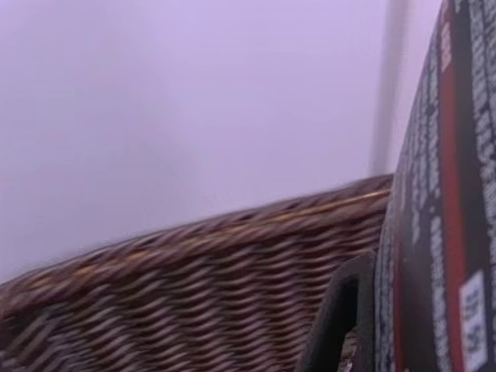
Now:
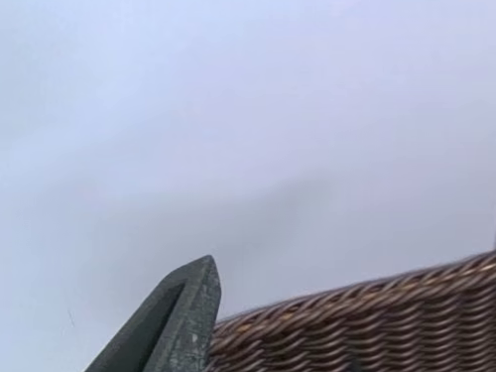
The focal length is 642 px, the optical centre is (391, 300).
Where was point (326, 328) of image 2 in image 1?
[187, 268]
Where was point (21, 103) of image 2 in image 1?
out of view
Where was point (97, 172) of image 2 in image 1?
out of view
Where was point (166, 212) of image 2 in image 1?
out of view
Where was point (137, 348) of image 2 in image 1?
on the gripper
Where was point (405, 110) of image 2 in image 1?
out of view
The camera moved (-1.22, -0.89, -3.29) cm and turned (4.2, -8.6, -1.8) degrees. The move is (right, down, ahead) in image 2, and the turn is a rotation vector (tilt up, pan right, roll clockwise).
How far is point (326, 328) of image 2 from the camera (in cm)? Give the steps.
In image 1: (187, 268)
Lens distortion: small
With the camera's turn undone = (187, 268) rotated by (-4.2, 8.6, 1.8) degrees = (290, 311)
Parallax in x = 290 - 326 = -36 px
Pixels from centre = 290 - 391 = -101 px
Depth = (focal length * move right - pixels from centre * move ahead) / parallax = (642 * (-1.22) - (-101) * (-3.29)) / (-36) = (-783.24 - 332.29) / (-36) = -1115.53 / (-36) = 31.0 cm
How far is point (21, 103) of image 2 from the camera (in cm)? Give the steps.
In image 1: out of view, so can't triangulate
Depth: about 20.0 cm
